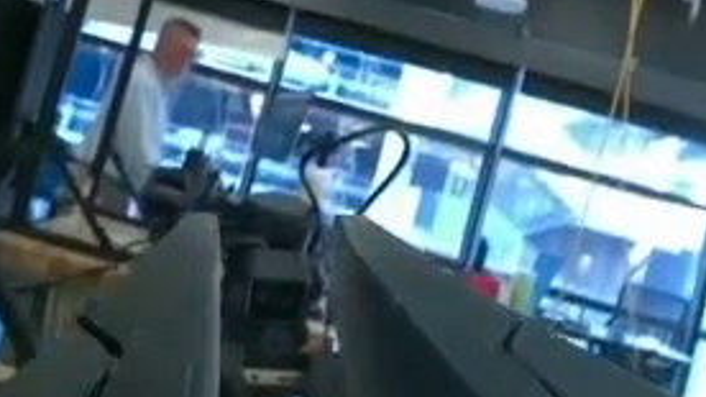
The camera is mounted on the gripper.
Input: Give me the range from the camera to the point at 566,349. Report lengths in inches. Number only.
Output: 3.0
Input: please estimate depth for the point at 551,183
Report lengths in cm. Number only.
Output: 512.2
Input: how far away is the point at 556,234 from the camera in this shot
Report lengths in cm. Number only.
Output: 509.6
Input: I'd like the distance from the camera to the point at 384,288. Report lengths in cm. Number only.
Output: 9.3
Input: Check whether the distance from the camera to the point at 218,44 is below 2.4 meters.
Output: no
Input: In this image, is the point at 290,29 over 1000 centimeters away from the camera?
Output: no
